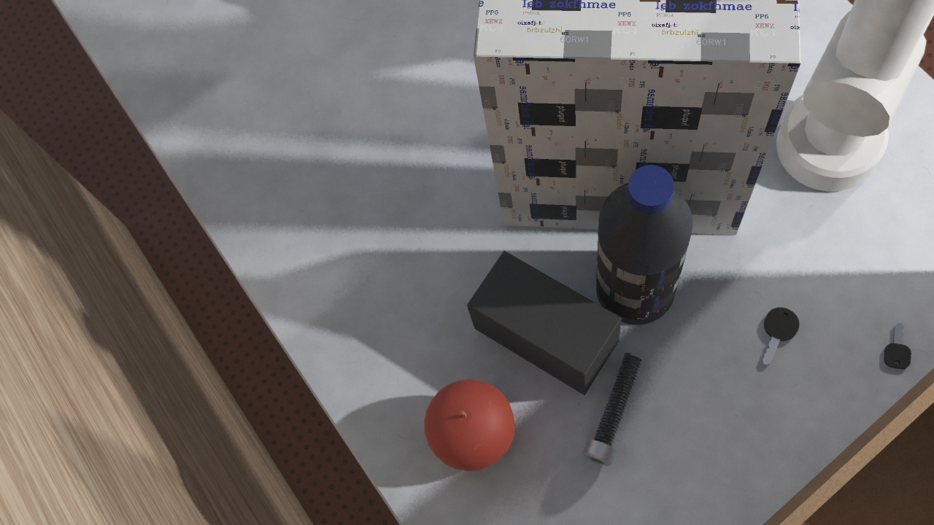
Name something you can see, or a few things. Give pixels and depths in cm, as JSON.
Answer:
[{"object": "key", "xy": [897, 351], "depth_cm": 81.3}, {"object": "bolt", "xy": [613, 413], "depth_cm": 80.4}]

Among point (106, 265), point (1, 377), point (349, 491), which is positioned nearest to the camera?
point (1, 377)

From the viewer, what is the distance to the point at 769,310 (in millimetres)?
839

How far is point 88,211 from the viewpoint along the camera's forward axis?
4.645 feet

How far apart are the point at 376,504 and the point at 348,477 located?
57 millimetres

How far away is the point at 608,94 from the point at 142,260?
3.622 feet

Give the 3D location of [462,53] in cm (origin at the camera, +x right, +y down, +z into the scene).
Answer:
(-0.4, -19.9, 95.9)

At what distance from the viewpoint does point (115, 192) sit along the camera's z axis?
1.68m

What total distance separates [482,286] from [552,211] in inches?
3.90

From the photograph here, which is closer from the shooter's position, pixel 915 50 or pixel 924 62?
pixel 915 50

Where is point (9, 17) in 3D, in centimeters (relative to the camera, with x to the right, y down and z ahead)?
(-83.2, -44.5, 183.7)

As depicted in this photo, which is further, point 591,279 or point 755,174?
point 591,279

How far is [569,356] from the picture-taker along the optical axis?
0.78 meters

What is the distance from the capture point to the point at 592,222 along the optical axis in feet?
2.85

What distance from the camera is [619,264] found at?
732 mm

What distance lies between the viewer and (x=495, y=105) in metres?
0.69

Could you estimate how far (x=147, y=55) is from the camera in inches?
39.24

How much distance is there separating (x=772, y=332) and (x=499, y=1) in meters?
0.37
